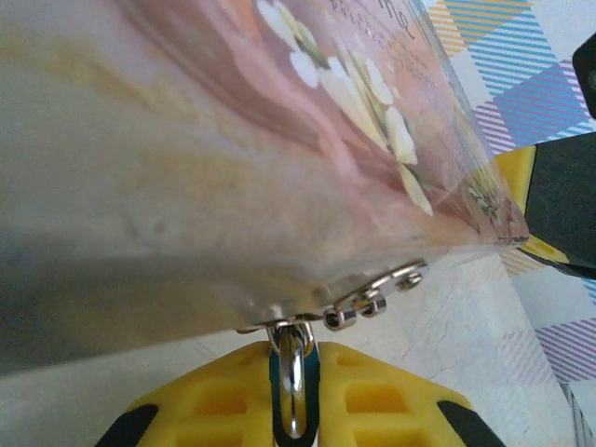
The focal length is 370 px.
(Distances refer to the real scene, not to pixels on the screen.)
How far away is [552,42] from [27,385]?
65.3 centimetres

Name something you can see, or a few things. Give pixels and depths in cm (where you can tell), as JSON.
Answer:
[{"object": "pink box", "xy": [234, 158]}, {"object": "metal shackle", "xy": [293, 373], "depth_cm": 6.9}]

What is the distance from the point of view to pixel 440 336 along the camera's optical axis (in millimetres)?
256

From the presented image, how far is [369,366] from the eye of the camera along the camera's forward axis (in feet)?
0.248

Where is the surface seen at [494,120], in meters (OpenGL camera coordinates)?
(0.305, 0.158, -0.548)

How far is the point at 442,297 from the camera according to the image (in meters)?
0.288

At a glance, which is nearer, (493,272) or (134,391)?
(134,391)

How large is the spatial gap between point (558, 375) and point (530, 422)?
0.287 meters

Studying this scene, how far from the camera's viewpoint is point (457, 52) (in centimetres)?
56.0

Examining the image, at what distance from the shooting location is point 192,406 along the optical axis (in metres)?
0.064

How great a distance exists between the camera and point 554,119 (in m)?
0.508

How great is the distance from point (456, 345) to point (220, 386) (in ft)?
0.833

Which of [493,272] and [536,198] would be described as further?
[493,272]

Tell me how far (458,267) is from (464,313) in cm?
5.3

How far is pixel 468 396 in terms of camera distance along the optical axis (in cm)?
25.5

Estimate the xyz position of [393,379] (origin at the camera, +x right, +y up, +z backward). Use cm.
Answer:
(1.9, -3.0, -7.0)

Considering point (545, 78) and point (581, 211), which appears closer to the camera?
point (581, 211)

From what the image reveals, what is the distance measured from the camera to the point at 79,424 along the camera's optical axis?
83 mm
